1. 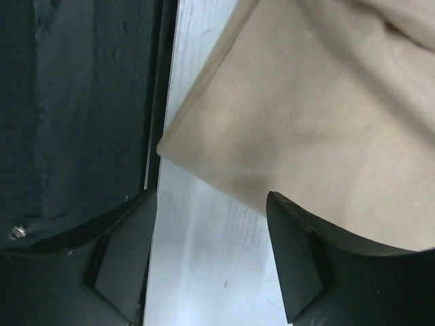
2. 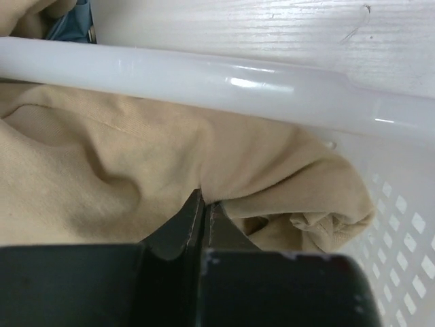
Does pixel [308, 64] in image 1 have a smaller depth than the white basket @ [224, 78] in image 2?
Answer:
no
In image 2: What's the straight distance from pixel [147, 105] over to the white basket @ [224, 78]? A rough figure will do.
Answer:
67mm
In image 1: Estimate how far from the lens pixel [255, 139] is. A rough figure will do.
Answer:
155mm
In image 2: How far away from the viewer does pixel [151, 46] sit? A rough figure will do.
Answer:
201mm
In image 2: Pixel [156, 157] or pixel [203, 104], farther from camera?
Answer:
pixel [156, 157]
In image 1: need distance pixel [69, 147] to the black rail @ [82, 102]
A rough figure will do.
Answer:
29mm
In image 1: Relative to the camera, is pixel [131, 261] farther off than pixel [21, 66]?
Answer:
no
